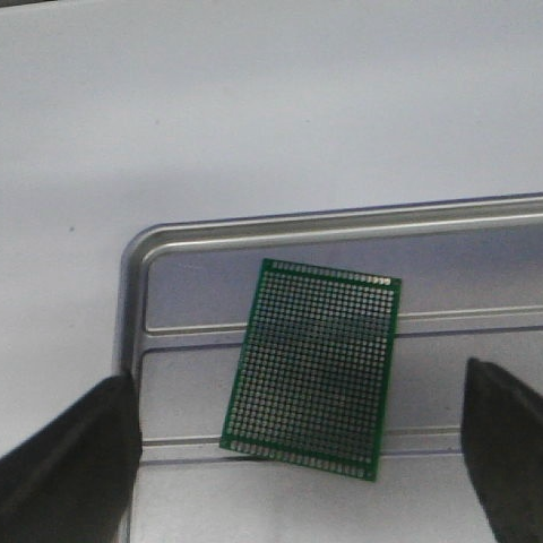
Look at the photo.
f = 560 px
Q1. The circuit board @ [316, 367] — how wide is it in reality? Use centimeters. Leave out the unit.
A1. 6.1

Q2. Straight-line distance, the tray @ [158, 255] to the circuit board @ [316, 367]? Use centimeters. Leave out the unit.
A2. 8.8

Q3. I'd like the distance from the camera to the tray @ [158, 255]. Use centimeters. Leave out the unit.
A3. 25.2

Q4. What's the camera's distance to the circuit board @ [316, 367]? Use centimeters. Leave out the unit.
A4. 22.4

